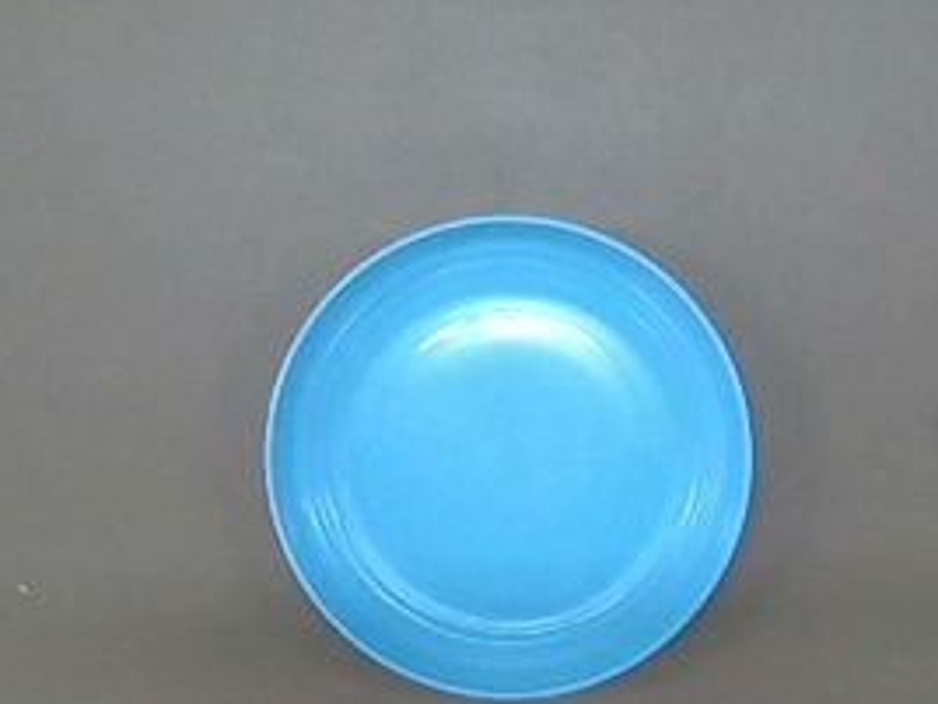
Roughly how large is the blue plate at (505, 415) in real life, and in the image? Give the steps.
Physical size ≈ 19.7 cm
Opposite edges: (267, 458), (750, 458)
Size in the image = 750 − 267 = 483 px
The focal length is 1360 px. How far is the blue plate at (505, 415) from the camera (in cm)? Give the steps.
Depth = focal length × physical size ÷ size in the image = 1360 × 19.7 ÷ 483 = 55.5 cm
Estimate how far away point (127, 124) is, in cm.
56.9
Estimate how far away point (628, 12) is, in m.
0.558
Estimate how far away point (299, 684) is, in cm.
58.8
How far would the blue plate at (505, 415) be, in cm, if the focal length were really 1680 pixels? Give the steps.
Depth = focal length × physical size ÷ size in the image = 1680 × 19.7 ÷ 483 = 68.5 cm
